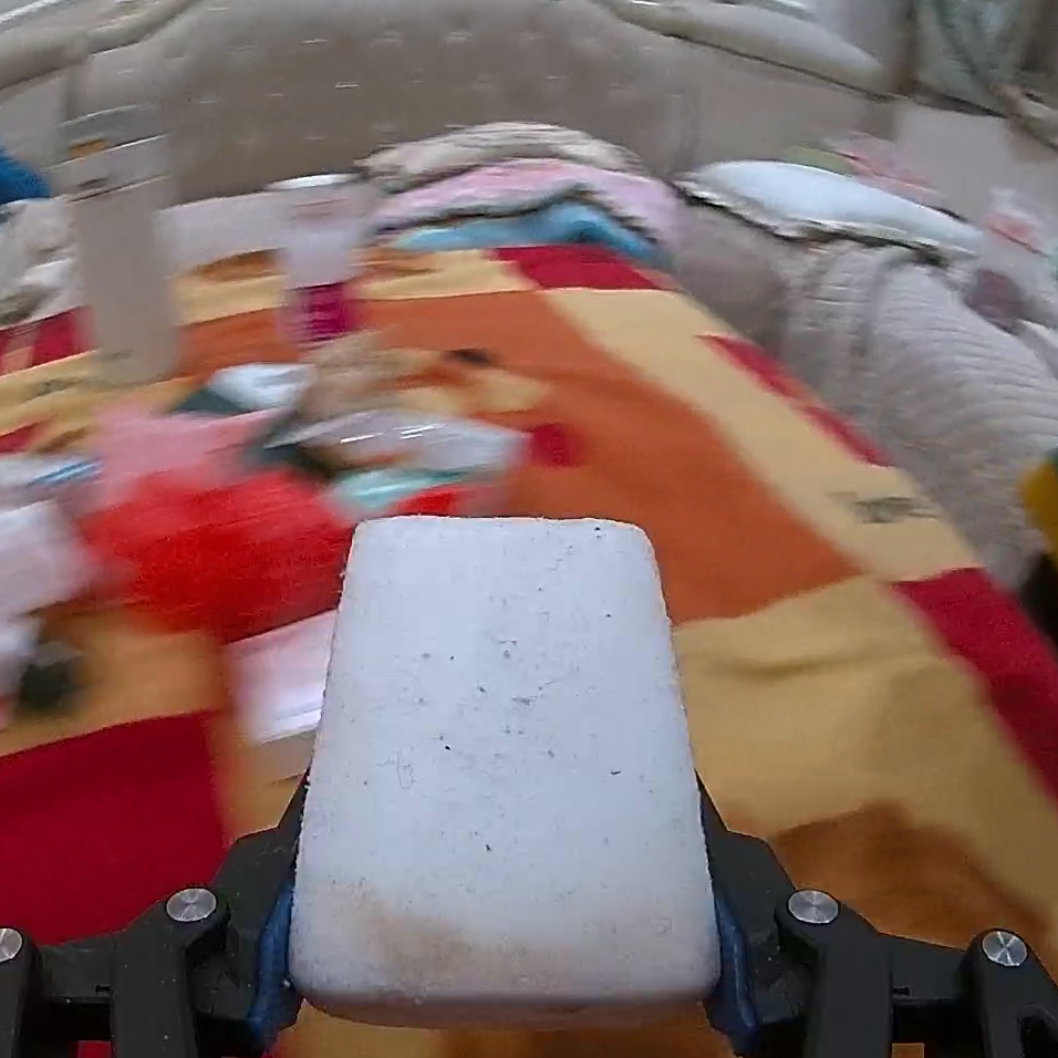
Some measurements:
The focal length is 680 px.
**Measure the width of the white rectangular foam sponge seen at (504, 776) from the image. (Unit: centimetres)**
5.6 cm

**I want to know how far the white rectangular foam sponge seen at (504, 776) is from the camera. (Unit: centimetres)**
9.2 cm

